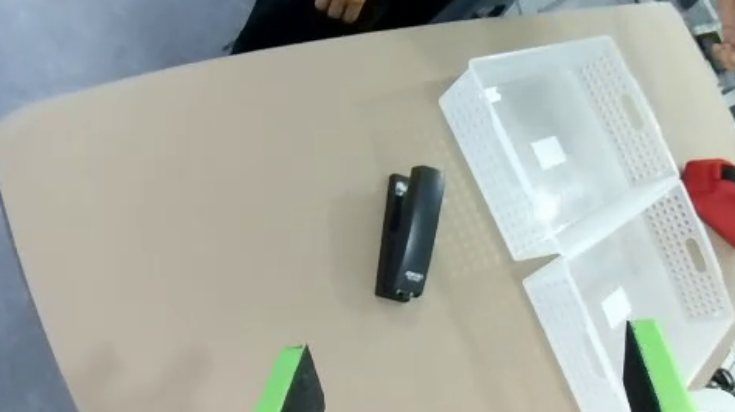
<question>If the red pouch and the black stapler were swept rightward together in the camera's view, which of the red pouch or the black stapler would be at the back, liable to be bumped from behind?</question>
<answer>the black stapler</answer>
<question>If a robot sorting these two by position mixed up its rule and ordered them right-to-left instead of left-to-right, which comes first, the black stapler or the red pouch?</question>
<answer>the red pouch</answer>
